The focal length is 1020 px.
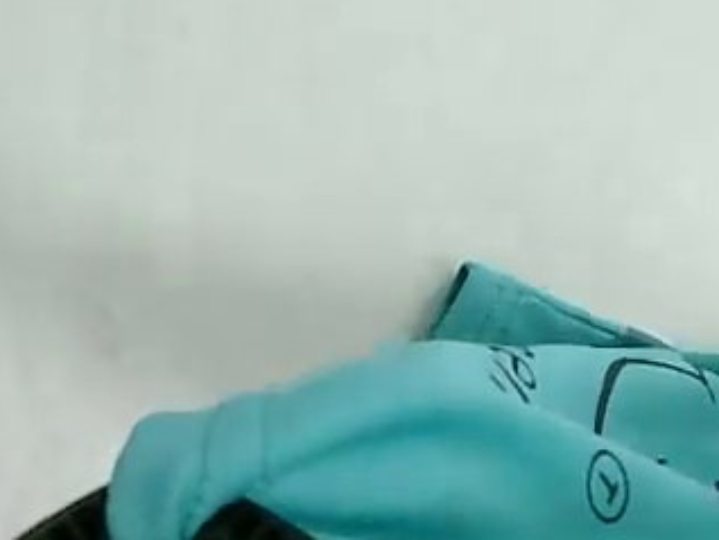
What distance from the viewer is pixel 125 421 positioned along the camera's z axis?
319 mm

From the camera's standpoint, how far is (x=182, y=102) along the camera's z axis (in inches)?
13.94

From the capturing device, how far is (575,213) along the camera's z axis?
35.9 cm

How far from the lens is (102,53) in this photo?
14.04 inches

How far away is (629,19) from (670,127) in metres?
0.042

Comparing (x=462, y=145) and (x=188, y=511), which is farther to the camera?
(x=462, y=145)

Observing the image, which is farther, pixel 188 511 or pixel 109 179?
pixel 109 179

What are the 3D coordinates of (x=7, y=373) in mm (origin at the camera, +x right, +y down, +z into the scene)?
(-113, 33, 319)

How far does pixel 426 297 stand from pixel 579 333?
50 mm

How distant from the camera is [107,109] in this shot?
0.350 meters

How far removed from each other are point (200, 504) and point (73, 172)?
9.35 inches

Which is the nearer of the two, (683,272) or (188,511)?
(188,511)

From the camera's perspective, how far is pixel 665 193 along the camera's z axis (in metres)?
0.365

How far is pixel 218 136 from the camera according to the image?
1.154 ft

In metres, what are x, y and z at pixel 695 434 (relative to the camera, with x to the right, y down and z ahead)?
(0.091, 0.046, 0.291)

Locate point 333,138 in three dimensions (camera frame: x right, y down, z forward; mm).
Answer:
(-9, -45, 357)

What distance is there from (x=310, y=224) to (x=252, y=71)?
0.196ft

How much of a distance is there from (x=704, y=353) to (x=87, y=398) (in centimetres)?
20.1

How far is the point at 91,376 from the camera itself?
12.66 inches

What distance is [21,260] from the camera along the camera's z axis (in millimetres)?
330

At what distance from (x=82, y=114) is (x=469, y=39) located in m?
0.137
